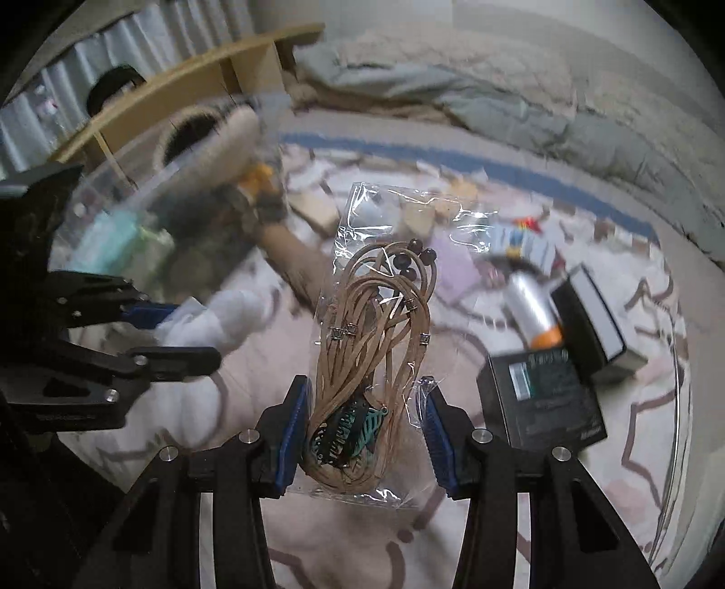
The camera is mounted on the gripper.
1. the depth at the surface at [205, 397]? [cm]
25.3 cm
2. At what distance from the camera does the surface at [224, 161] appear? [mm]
265 mm
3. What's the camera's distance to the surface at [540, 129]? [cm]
43.5 cm
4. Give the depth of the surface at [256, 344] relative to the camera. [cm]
28.4 cm
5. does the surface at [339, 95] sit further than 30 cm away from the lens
yep
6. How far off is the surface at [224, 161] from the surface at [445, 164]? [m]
0.353 m
